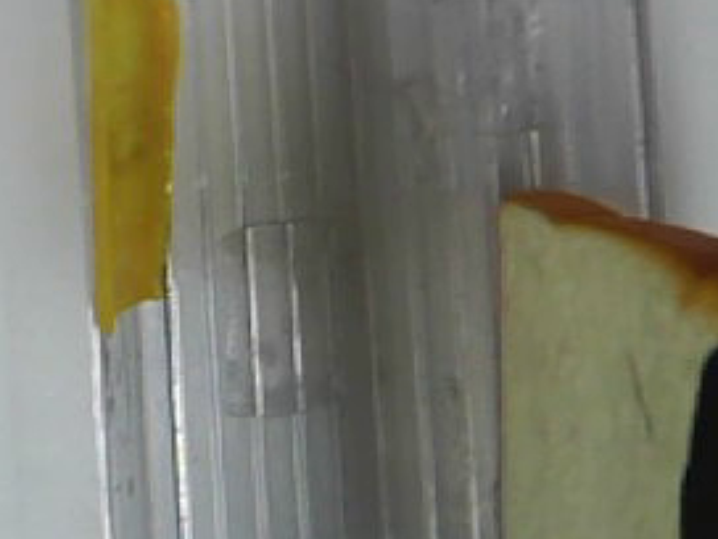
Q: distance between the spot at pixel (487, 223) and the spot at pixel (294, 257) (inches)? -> Roughly 2.1 inches in a straight line.
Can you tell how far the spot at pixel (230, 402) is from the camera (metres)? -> The camera is 0.354 metres from the spot at pixel (230, 402).
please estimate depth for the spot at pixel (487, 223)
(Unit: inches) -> Approximately 14.1 inches.
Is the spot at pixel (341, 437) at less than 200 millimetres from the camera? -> No.
